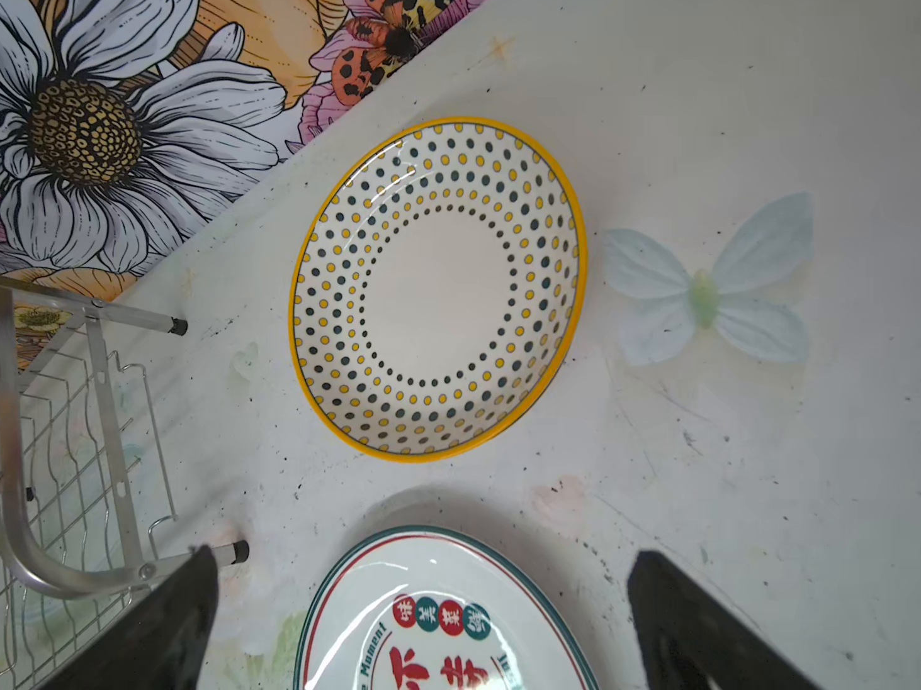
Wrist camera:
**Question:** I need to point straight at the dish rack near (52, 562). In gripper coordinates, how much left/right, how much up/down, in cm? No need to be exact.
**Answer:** The gripper should go 22 cm to the left and 14 cm down.

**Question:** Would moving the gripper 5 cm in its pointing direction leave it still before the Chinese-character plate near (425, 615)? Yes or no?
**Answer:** Yes.

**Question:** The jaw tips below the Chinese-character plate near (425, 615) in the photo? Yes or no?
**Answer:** No.

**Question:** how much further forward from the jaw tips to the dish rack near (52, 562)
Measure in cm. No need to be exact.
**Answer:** 11 cm.

